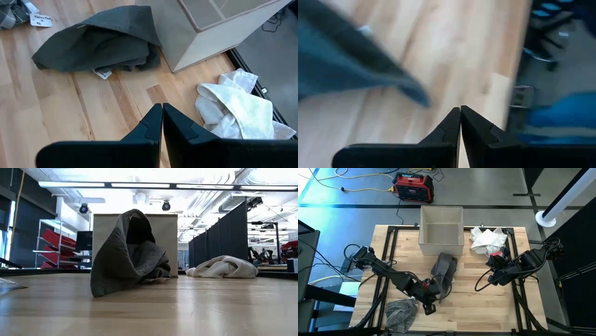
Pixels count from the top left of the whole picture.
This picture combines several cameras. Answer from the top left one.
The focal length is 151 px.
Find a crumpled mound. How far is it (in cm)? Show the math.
Pixel: (100, 42)
Opposite edges: (45, 42), (157, 37)
Apparent size = sqrt((157 - 45)^2 + (42 - 37)^2) = 112 px
Actual size ≈ 26.7 cm
Distance from the camera = focal length * actual size / apparent size = 151 * 26.7 / 112 = 36.0 cm
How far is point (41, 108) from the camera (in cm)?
37.2
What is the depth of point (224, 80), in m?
0.456
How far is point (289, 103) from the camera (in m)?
1.511
